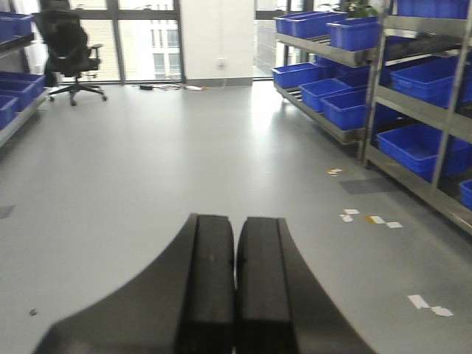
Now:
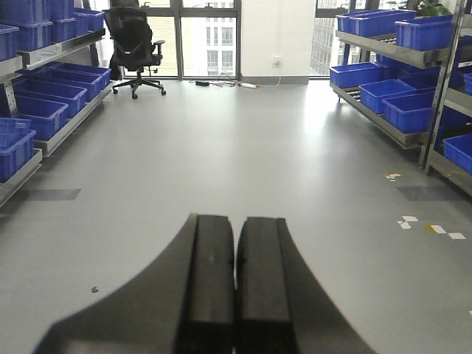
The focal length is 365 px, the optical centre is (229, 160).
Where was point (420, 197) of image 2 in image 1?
[360, 190]
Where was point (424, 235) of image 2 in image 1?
[365, 226]
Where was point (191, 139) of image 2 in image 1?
[136, 146]
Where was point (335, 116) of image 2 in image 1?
[280, 116]
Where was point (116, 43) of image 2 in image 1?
[49, 48]
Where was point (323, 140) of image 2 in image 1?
[268, 140]
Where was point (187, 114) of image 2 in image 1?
[131, 120]
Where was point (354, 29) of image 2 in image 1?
[291, 31]
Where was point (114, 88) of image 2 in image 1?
[50, 96]
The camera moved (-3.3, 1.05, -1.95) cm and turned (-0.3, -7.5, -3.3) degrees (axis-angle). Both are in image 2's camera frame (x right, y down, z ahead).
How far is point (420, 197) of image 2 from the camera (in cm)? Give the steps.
In image 1: (360, 190)
Lens distortion: small
With the camera's turn undone = (360, 190) rotated by (0.3, 7.5, 3.3) degrees = (415, 199)
Shift in x = 415 - 420 = -5 px, too small to triangulate
Depth: about 207.6 cm
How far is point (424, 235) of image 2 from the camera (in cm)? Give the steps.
In image 1: (365, 226)
Lens distortion: small
With the camera's turn undone = (365, 226) rotated by (0.3, 7.5, 3.3) degrees = (418, 238)
Shift in x = 418 - 424 = -6 px, too small to triangulate
Depth: about 174.5 cm
